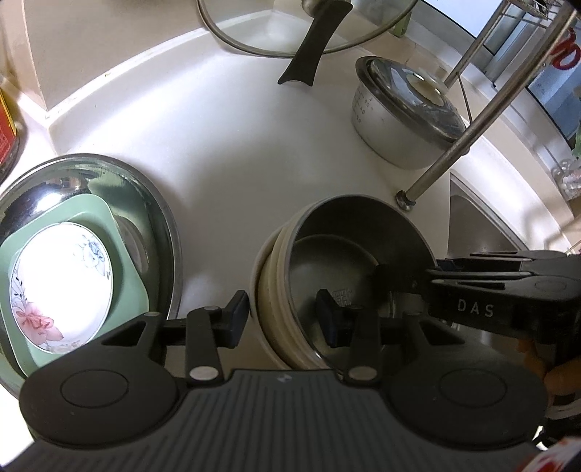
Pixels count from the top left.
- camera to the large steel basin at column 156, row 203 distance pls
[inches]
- That's 7.5 in.
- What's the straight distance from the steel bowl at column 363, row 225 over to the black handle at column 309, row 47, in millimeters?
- 290 mm
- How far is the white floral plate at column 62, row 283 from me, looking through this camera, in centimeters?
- About 15.9 cm from the camera.
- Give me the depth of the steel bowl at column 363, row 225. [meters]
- Around 0.181 m.
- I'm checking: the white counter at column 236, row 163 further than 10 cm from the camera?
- Yes
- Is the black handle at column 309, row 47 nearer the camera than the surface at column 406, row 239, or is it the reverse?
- The surface at column 406, row 239 is nearer the lens.
